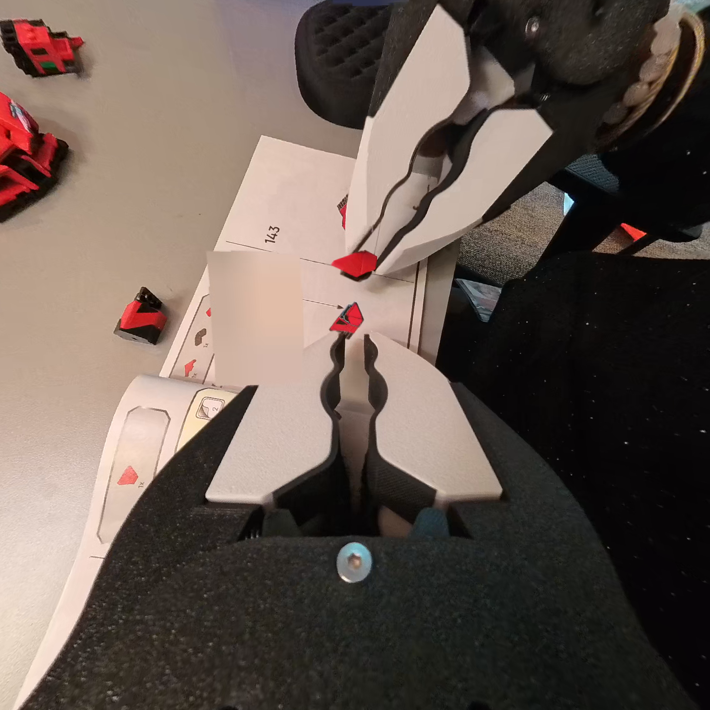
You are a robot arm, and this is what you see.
Operator: Tell me the distance from the camera to the small red-and-black sub-assembly at (140, 317). Give it in millimeters. No need to be exact.
Robot: 144
Operator: Would you say point (26, 542) lies more than 70 mm from where the camera is? Answer yes or no.
Robot: yes
Operator: Which has the larger distance to the camera, point (583, 43) or the grey table at (154, 154)?
Robot: grey table at (154, 154)
Operator: Checking: how far is the open instruction booklet at (307, 184) from my camera right now (millimeters)? No need to be exact.
Robot: 198
Operator: What's farther from the viewpoint: point (136, 275) or point (366, 504)?
Robot: point (136, 275)
Operator: Estimate the camera's range to point (548, 61). Give it in millimeters. No need to be exact.
Robot: 113
